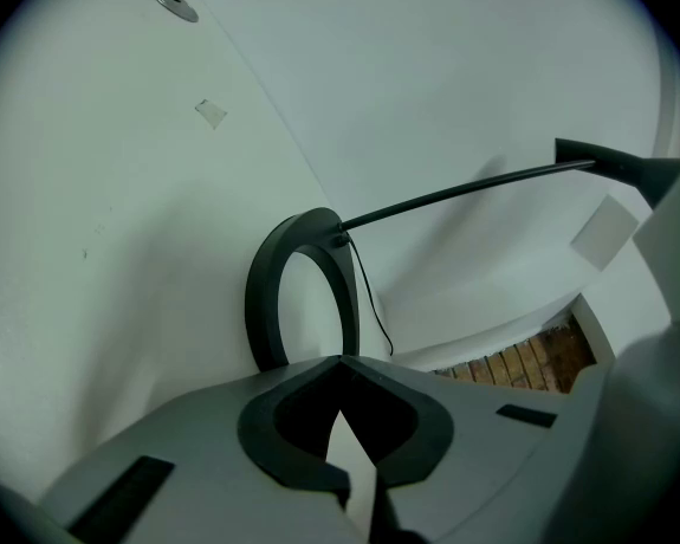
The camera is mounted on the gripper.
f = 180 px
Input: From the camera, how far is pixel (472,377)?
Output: Estimated at 0.416 m.
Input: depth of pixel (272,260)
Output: It's roughly 0.091 m from the lens.
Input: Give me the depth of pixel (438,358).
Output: 0.431 m or so.
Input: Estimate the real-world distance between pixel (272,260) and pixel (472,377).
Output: About 0.628 m, straight-line.
